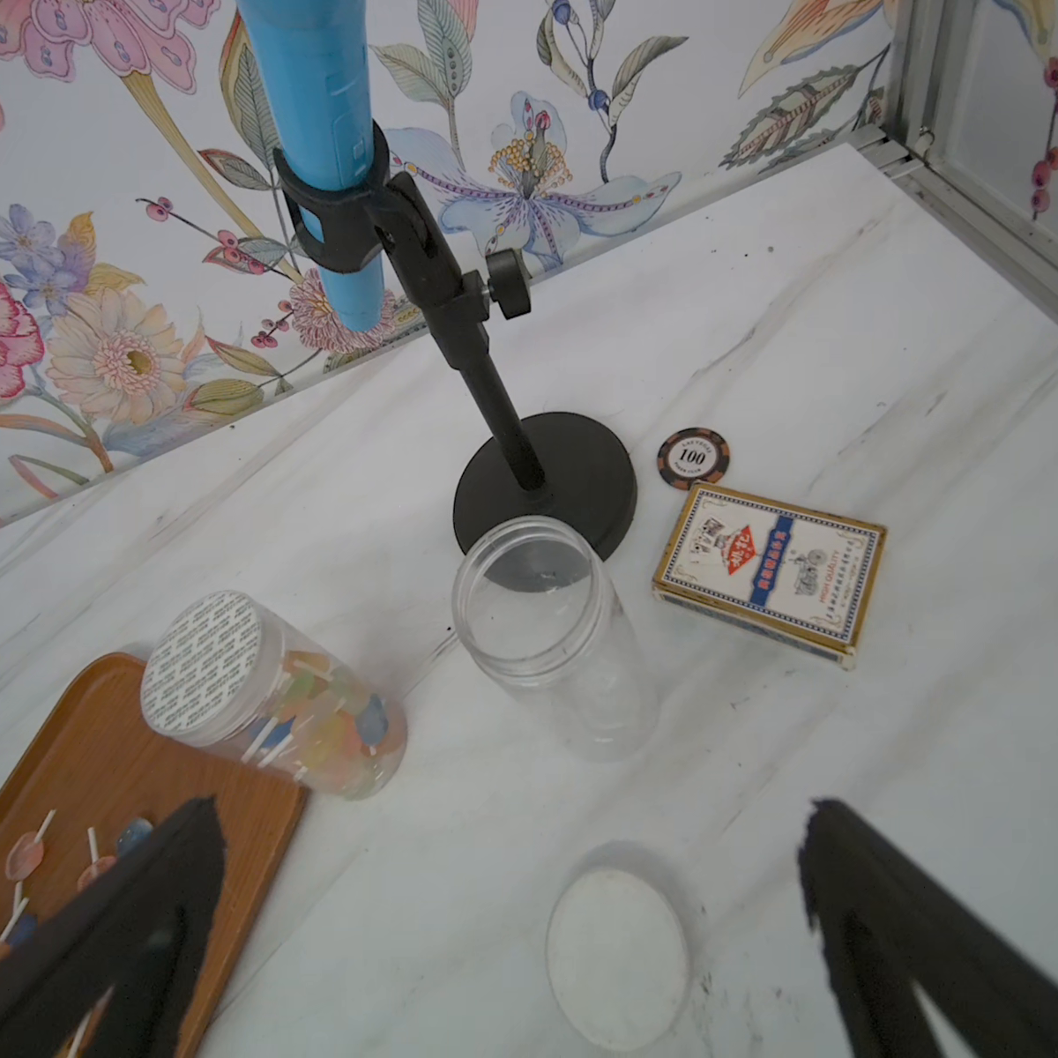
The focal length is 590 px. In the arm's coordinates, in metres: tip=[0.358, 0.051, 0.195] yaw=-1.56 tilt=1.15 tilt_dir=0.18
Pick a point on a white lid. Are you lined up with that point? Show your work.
White lid: at (614, 942)
Spot straight below the gripper: (673, 932)
Error right in the image: about -0.023 m
Error up in the image: about -0.003 m
Image right, in the arm's axes = (cos(yaw), sin(yaw)) = (cos(-1.56), sin(-1.56)) = (0.011, -1.000)
Image up, in the arm's axes = (-sin(yaw), cos(yaw)) = (1.000, 0.011)
Move = error right * image right + error up * image up = -0.023 * (0.011, -1.000) + (-0.003) * (1.000, 0.011) = (-0.003, 0.023) m
Target = tip + move = (0.358, 0.051) + (-0.003, 0.023) = (0.355, 0.074) m
Length of the move = sqrt((-0.003)^2 + 0.023^2) = 0.023 m
Lined up (within 0.02 m)? 0.023 >= 0.02, so no
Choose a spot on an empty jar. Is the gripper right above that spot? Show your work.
Empty jar: at (555, 642)
Spot straight below the gripper: (673, 932)
Error right in the image: about -0.010 m
Error up in the image: about 0.063 m
Image right, in the arm's axes = (cos(yaw), sin(yaw)) = (cos(-1.56), sin(-1.56)) = (0.011, -1.000)
Image up, in the arm's axes = (-sin(yaw), cos(yaw)) = (1.000, 0.011)
Move = error right * image right + error up * image up = -0.010 * (0.011, -1.000) + 0.063 * (1.000, 0.011) = (0.063, 0.011) m
Target = tip + move = (0.358, 0.051) + (0.063, 0.011) = (0.421, 0.062) m
Length of the move = sqrt(0.063^2 + 0.011^2) = 0.064 m
Lined up (within 0.02 m)? 0.064 >= 0.02, so no
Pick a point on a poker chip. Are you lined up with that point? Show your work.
Poker chip: at (694, 455)
Spot straight below the gripper: (673, 932)
Error right in the image: about 0.045 m
Error up in the image: about 0.210 m
Image right, in the arm's axes = (cos(yaw), sin(yaw)) = (cos(-1.56), sin(-1.56)) = (0.011, -1.000)
Image up, in the arm's axes = (-sin(yaw), cos(yaw)) = (1.000, 0.011)
Move = error right * image right + error up * image up = 0.045 * (0.011, -1.000) + 0.210 * (1.000, 0.011) = (0.210, -0.043) m
Target = tip + move = (0.358, 0.051) + (0.210, -0.043) = (0.568, 0.008) m
Length of the move = sqrt(0.210^2 + (-0.043)^2) = 0.214 m
Lined up (within 0.02 m)? 0.214 >= 0.02, so no
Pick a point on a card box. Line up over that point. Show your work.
Card box: at (768, 569)
Spot straight below the gripper: (673, 932)
Error right in the image: about 0.065 m
Error up in the image: about 0.127 m
Image right, in the arm's axes = (cos(yaw), sin(yaw)) = (cos(-1.56), sin(-1.56)) = (0.011, -1.000)
Image up, in the arm's axes = (-sin(yaw), cos(yaw)) = (1.000, 0.011)
Move = error right * image right + error up * image up = 0.065 * (0.011, -1.000) + 0.127 * (1.000, 0.011) = (0.128, -0.064) m
Target = tip + move = (0.358, 0.051) + (0.128, -0.064) = (0.486, -0.013) m
Length of the move = sqrt(0.128^2 + (-0.064)^2) = 0.143 m
Lined up before the move (within 0.02 m)? 0.143 >= 0.02, so no
